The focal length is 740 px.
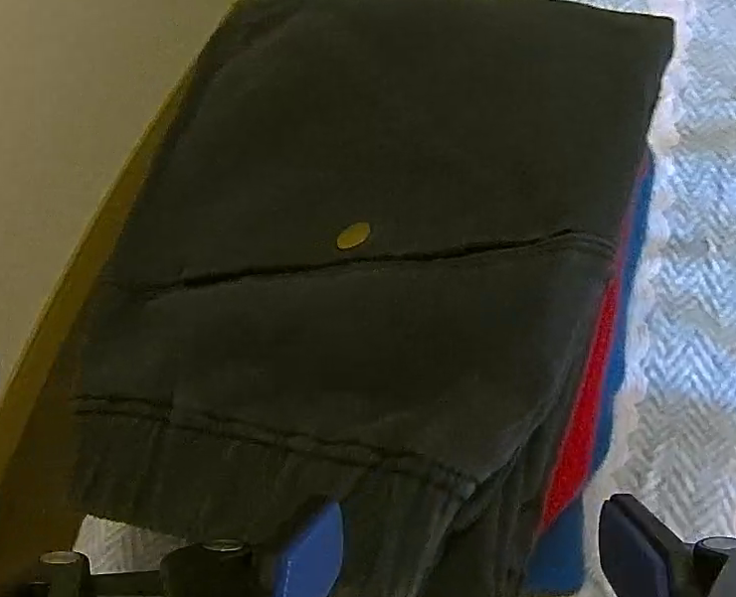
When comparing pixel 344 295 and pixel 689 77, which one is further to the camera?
pixel 689 77

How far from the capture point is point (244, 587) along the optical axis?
8.5 centimetres

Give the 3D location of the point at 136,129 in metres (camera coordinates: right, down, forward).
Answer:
(-0.503, -0.363, 1.523)

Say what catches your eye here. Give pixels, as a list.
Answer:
- red-and-blue folded garment (590,380)

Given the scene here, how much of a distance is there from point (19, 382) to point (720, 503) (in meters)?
1.357

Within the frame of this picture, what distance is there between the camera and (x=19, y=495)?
1.304 m

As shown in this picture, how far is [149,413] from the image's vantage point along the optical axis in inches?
10.90

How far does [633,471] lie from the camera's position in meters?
0.327

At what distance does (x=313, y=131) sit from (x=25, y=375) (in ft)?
4.130

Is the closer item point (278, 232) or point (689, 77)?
point (278, 232)

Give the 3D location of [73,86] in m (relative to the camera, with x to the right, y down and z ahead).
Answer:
(-0.590, -0.417, 1.350)

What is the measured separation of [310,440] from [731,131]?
308 millimetres

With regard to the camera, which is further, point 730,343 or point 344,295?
point 730,343

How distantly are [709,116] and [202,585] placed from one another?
411 mm

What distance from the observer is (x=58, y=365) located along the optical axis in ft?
4.648

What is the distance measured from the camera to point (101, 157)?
1456mm

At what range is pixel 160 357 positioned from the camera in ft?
0.939

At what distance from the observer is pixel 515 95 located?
0.974 ft
